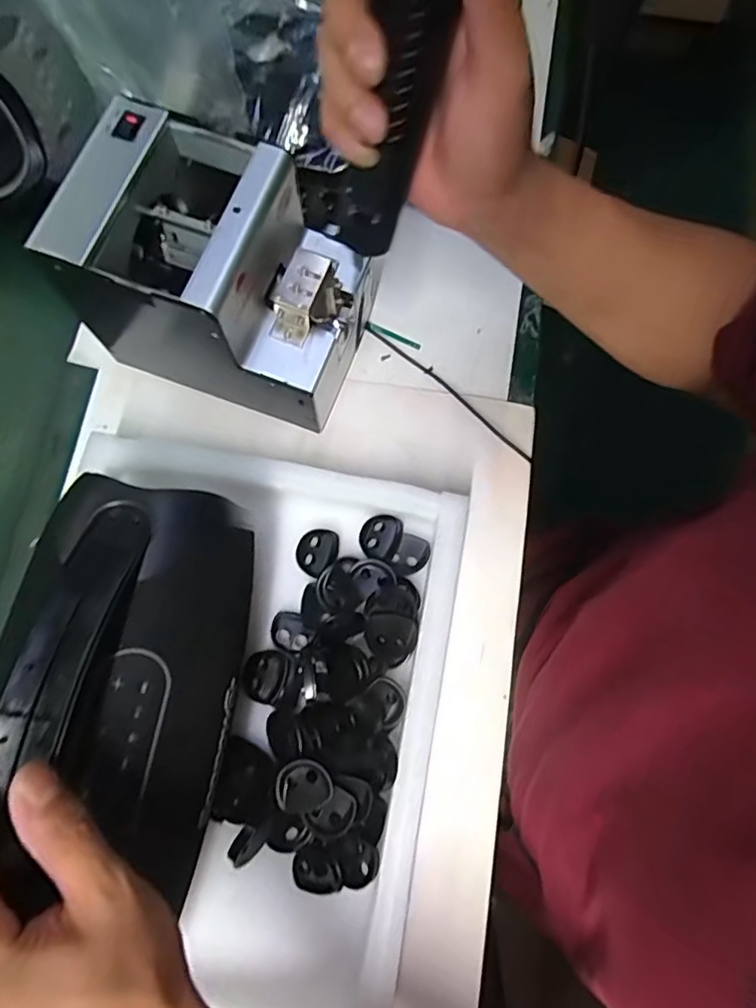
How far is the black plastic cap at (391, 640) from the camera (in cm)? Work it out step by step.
Edges: (391, 612), (391, 669)
Real size: about 3.9 cm
Apparent size = 669 - 612 = 57 px
Focal length: about 540 px
Distance = focal length * real size / apparent size = 540 * 3.9 / 57 = 36.9 cm
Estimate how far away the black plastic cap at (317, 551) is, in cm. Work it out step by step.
Edges: (317, 529), (317, 578)
Real size: about 3.6 cm
Apparent size = 578 - 529 = 49 px
Distance = focal length * real size / apparent size = 540 * 3.6 / 49 = 39.7 cm
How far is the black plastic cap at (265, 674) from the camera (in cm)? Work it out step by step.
Edges: (270, 649), (270, 706)
Real size: about 4.0 cm
Apparent size = 706 - 649 = 57 px
Distance = focal length * real size / apparent size = 540 * 4.0 / 57 = 37.9 cm
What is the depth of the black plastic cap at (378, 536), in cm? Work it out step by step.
Edges: (384, 514), (385, 562)
Real size: about 3.5 cm
Apparent size = sqrt((385 - 384)^2 + (562 - 514)^2) = 48 px
Distance = focal length * real size / apparent size = 540 * 3.5 / 48 = 39.4 cm
